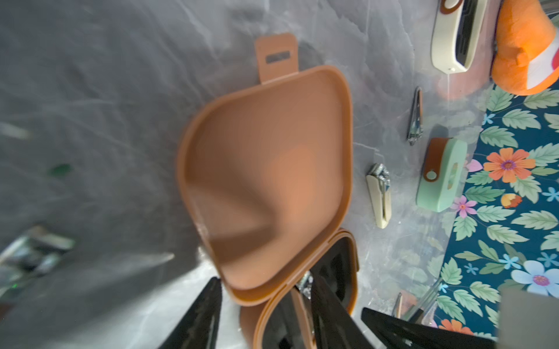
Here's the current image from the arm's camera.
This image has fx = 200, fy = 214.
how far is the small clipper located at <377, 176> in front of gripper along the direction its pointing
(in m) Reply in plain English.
The remaining forward travel before the fingers are even with the small clipper located at <377, 176> is 0.107 m.

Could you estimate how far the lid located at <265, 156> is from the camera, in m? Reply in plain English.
Along the camera's viewing axis, the lid located at <265, 156> is 0.109 m out.

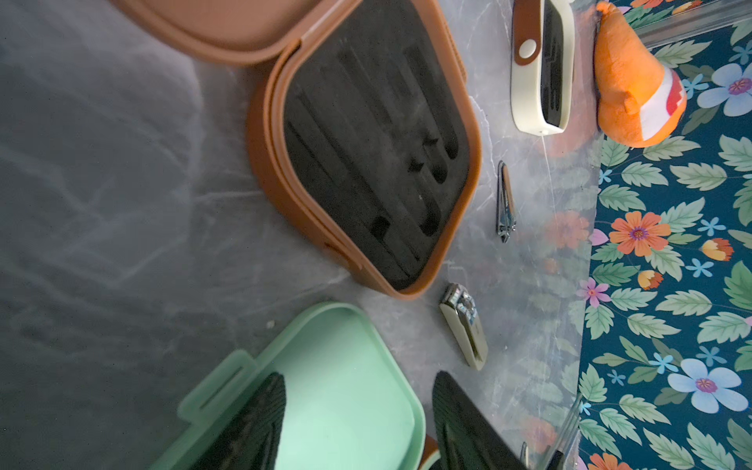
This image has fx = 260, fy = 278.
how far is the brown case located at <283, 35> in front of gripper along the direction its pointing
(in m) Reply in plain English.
The remaining forward travel before the fingers are even with the brown case is 0.025 m.

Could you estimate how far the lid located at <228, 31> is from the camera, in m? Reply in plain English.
Along the camera's viewing axis, the lid located at <228, 31> is 0.064 m out.

